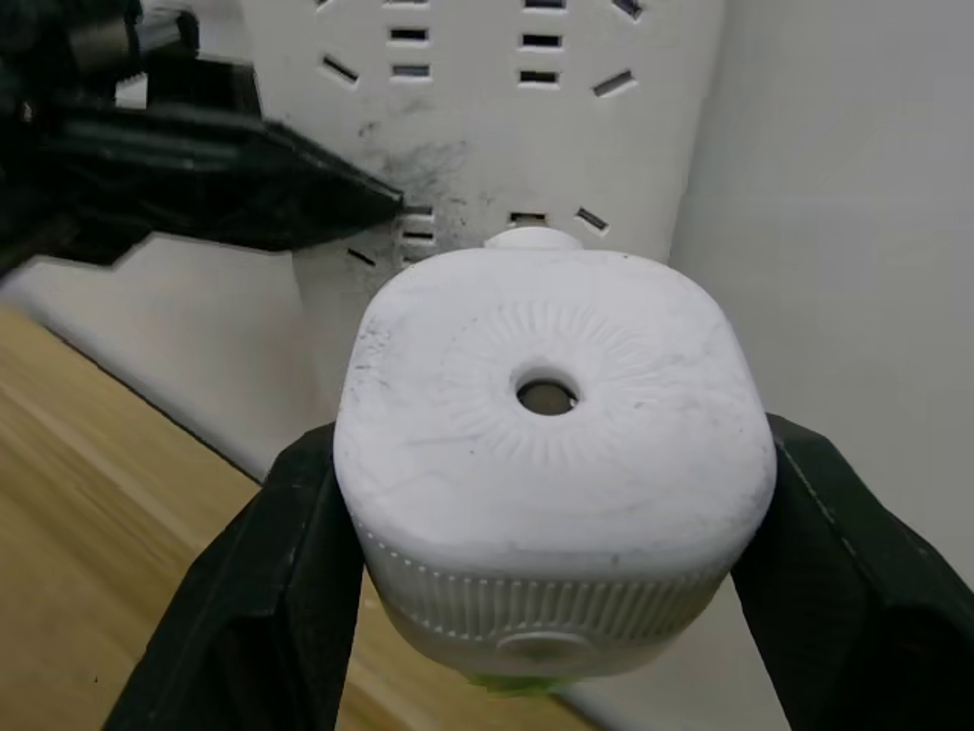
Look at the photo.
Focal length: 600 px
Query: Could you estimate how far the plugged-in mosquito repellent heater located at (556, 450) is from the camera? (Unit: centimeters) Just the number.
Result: 7.0
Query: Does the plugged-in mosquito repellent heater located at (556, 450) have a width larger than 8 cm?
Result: No
